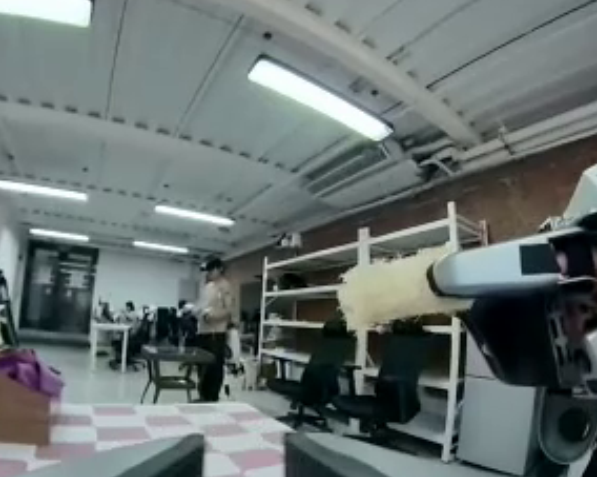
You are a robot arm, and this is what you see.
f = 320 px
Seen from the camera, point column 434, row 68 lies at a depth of 233 cm.
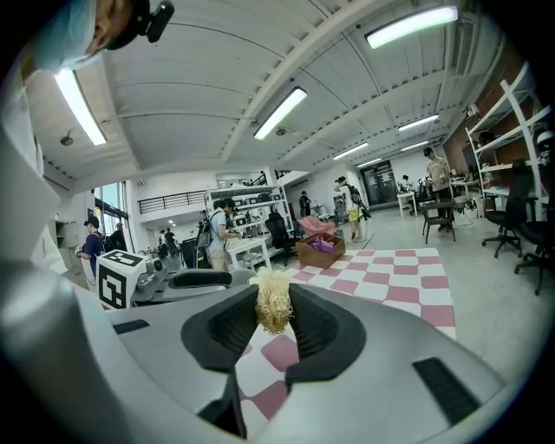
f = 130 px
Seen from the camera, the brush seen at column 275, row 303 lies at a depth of 8 cm.
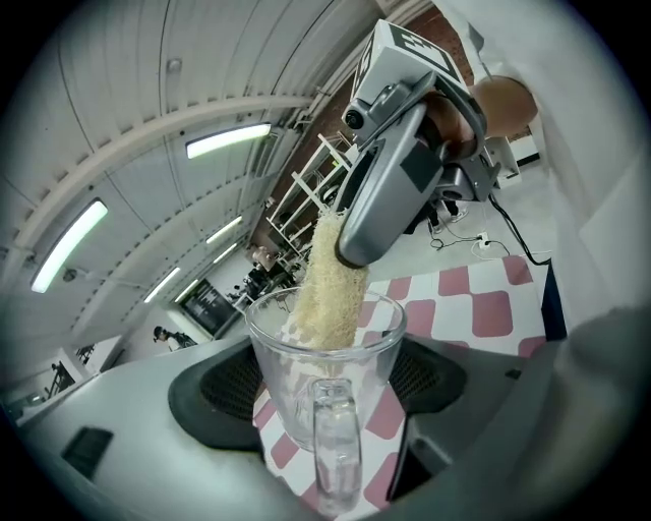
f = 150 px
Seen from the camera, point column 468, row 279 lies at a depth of 24 cm.
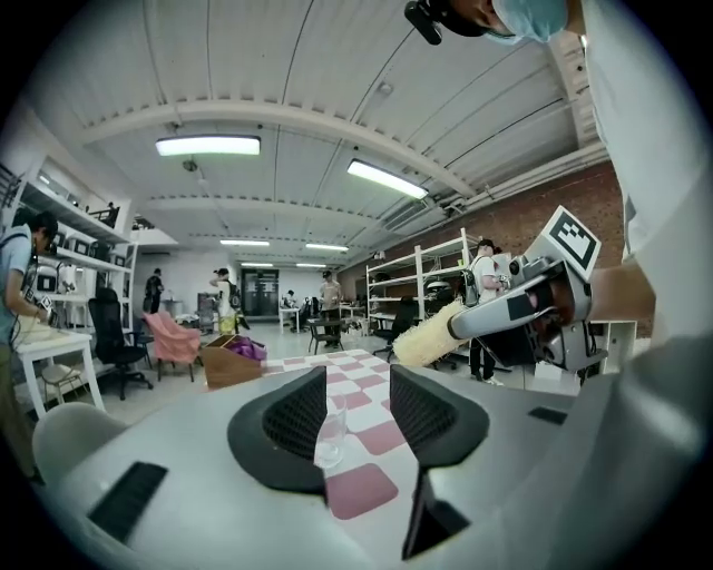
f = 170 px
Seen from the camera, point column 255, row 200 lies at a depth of 269 cm.
